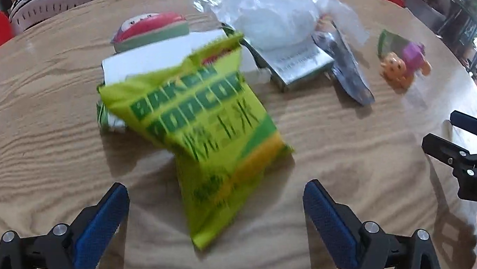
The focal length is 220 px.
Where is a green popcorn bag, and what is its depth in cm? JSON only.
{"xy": [198, 108], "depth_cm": 8.7}
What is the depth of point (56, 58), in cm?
20.2
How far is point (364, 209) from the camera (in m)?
0.10
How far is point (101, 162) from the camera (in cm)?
12.7
